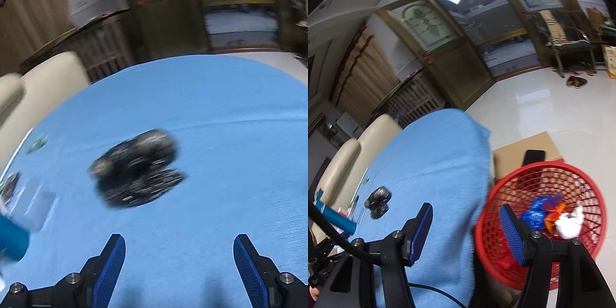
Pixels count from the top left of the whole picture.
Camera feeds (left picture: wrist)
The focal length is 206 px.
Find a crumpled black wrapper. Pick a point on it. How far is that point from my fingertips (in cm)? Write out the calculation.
Where the fingertips would meet: pixel (177, 238), depth ≈ 13.1 cm
Crumpled black wrapper: pixel (139, 166), depth ≈ 24.8 cm
Ahead = object depth - fingertip depth = 24.8 - 13.1 = 11.7 cm
Right of the fingertips ≈ -4.7 cm
Down from the fingertips ≈ -5.8 cm
Straight-line distance = sqrt(ahead^2 + right^2 + down^2) = sqrt(11.7^2 + (-4.7)^2 + (-5.8)^2) = 13.9 cm
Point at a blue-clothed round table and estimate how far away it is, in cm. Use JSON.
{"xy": [244, 156], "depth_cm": 26.6}
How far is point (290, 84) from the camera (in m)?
0.344
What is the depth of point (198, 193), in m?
0.249
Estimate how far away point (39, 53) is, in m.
1.519
